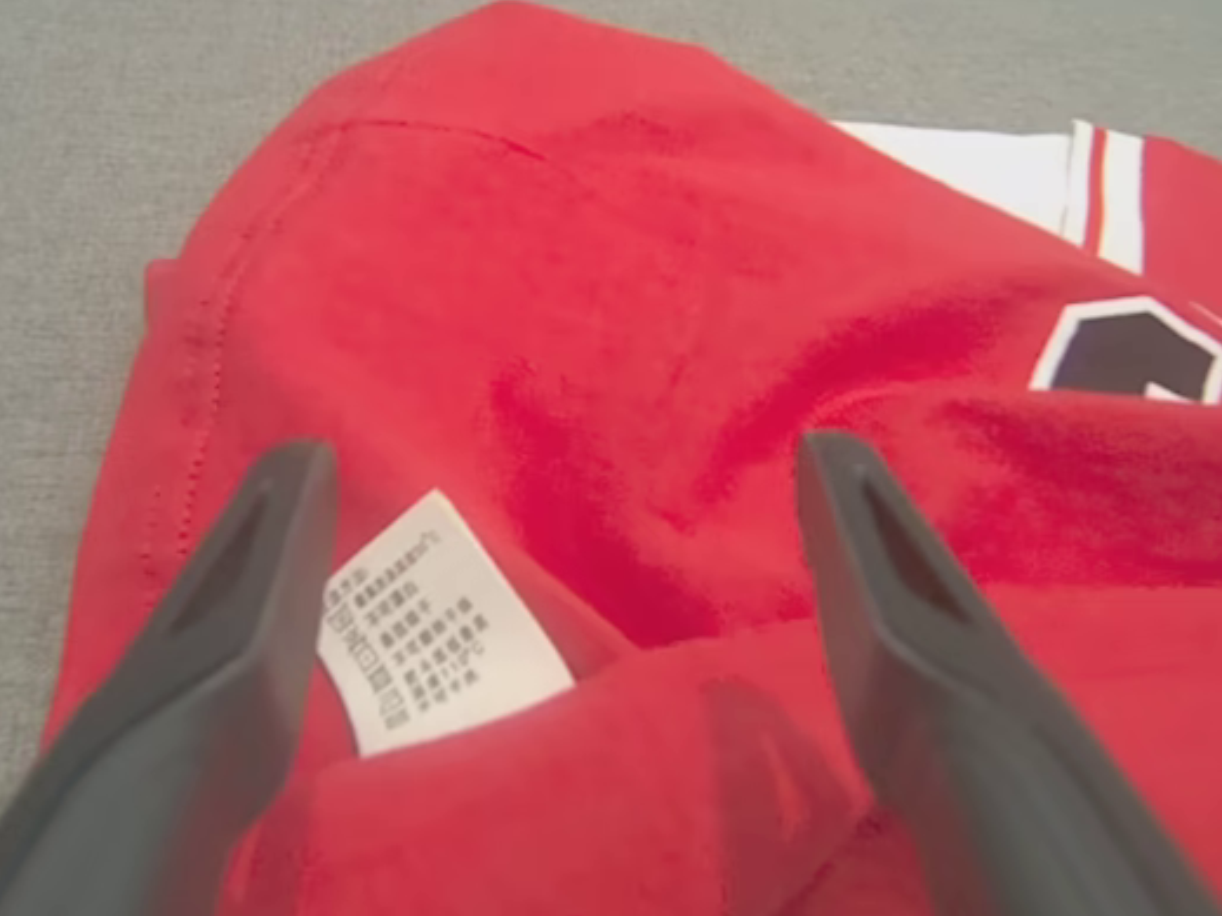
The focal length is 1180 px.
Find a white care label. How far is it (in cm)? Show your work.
Location: (434, 648)
Edge pixels: (339, 696), (508, 584)
Apparent size = sqrt((508 - 339)^2 + (696 - 584)^2) = 203 px
Actual size ≈ 2.3 cm
Depth = focal length * actual size / apparent size = 1180 * 2.3 / 203 = 13.4 cm
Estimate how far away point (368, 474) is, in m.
0.15
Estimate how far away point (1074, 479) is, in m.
0.15
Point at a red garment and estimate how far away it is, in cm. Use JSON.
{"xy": [559, 271], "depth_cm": 18.3}
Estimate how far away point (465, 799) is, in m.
0.12
